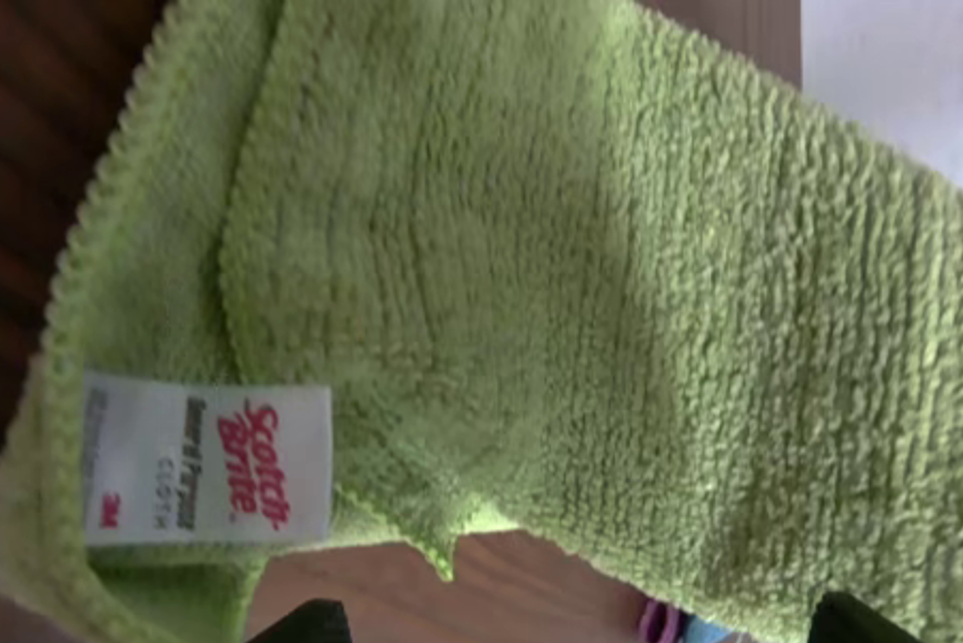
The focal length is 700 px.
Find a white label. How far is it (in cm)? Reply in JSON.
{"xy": [208, 458], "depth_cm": 9.2}
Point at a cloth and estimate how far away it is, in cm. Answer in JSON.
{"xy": [692, 344], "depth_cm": 11.8}
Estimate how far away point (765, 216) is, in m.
0.12
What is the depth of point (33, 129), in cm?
7.6
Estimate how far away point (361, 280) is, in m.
0.10
